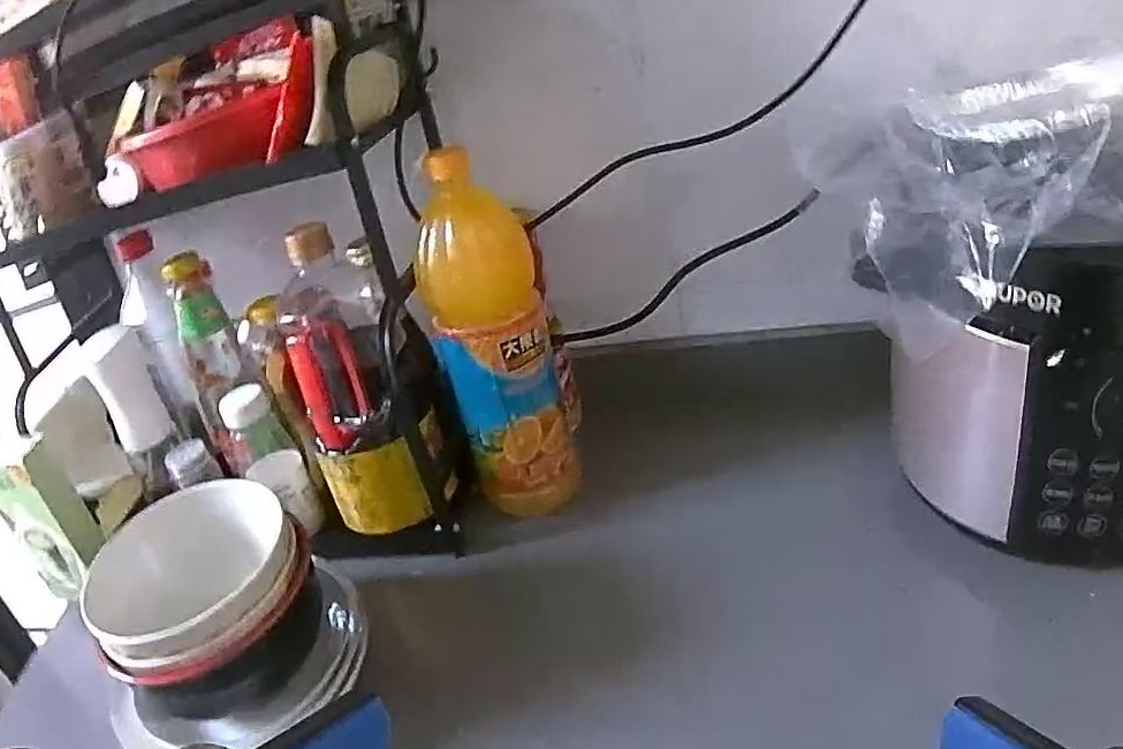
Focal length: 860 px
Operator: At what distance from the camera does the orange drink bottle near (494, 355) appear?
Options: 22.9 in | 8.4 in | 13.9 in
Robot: 22.9 in
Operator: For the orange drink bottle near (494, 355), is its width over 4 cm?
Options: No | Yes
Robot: Yes
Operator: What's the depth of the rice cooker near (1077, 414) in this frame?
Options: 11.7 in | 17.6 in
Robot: 17.6 in
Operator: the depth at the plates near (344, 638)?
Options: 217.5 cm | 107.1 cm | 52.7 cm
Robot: 52.7 cm
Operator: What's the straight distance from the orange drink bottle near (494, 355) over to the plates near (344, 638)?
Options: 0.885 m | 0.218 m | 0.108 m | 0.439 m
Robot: 0.218 m
